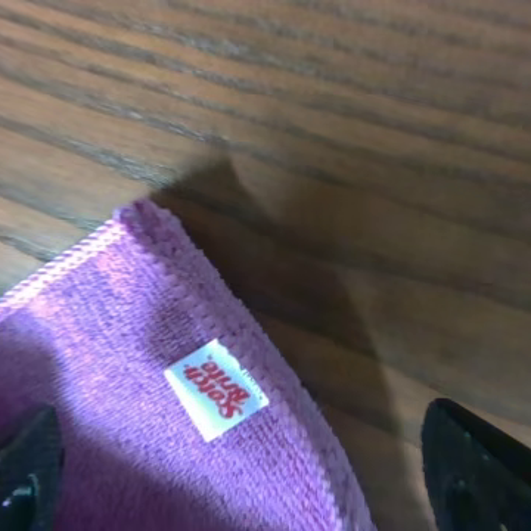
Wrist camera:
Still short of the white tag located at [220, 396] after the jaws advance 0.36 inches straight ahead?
yes
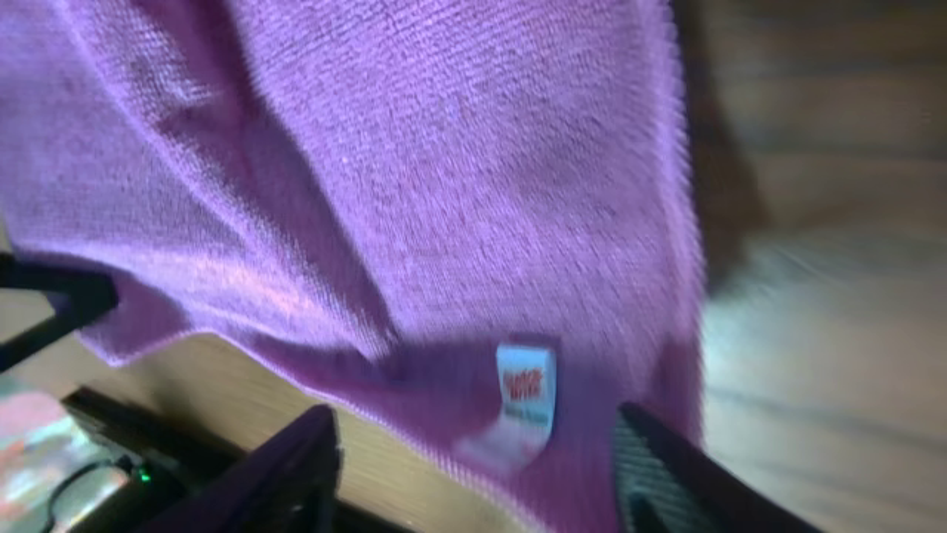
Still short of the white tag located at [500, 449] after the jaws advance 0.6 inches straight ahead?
yes
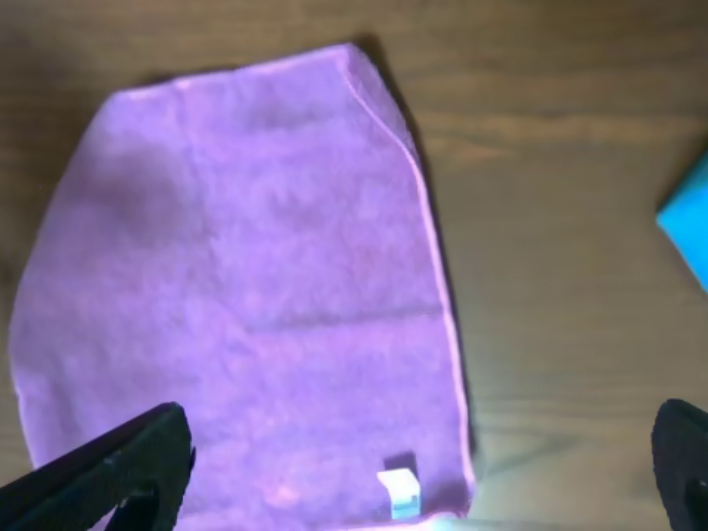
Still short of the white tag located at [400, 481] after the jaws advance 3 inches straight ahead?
yes
